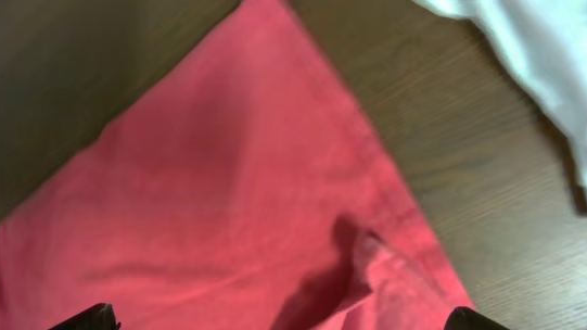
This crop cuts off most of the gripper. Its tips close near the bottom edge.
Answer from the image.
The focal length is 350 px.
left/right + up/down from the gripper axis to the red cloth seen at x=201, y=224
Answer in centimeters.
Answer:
6.4 centimeters to the left; 6.5 centimeters down
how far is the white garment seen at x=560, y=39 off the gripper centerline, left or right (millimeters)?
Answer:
150 millimeters to the right
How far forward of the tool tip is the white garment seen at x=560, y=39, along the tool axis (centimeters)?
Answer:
13.6 centimeters
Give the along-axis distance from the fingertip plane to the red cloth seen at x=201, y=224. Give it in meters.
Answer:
0.169 meters
